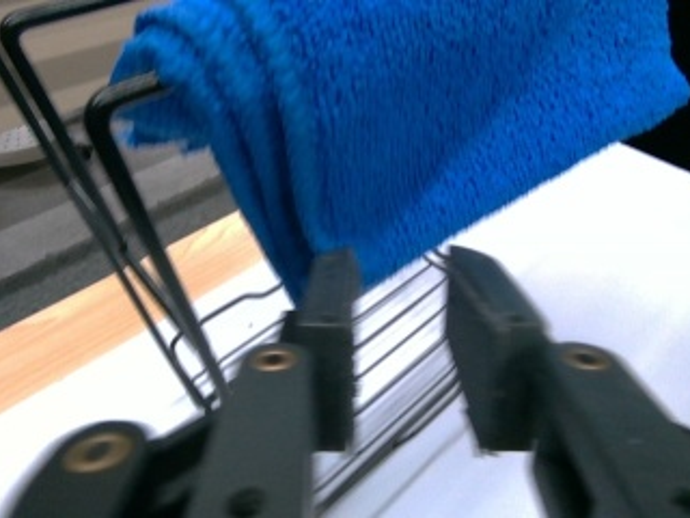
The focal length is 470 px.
Prompt: Would you say the blue cloth @ (399, 130) lies more than 7cm from where the camera is?
a) Yes
b) No
Response: a

Prompt: Would you say the surface at (512, 424) lies more than 18cm from where the camera is?
a) No
b) Yes
Response: a

Prompt: Would you say the surface at (458, 447) lies more than 70cm from where the camera is?
a) Yes
b) No
Response: b

